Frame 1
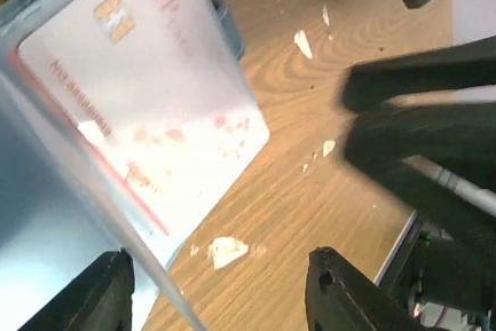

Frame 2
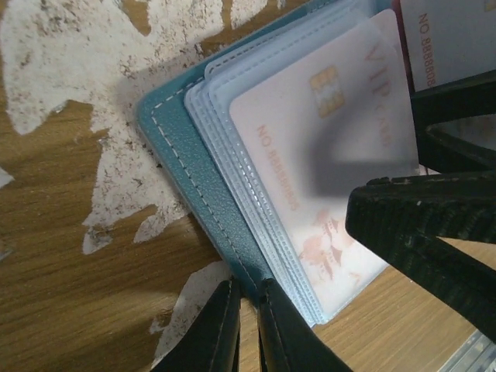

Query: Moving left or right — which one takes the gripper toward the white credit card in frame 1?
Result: Left
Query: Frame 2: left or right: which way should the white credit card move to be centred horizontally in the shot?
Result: Left
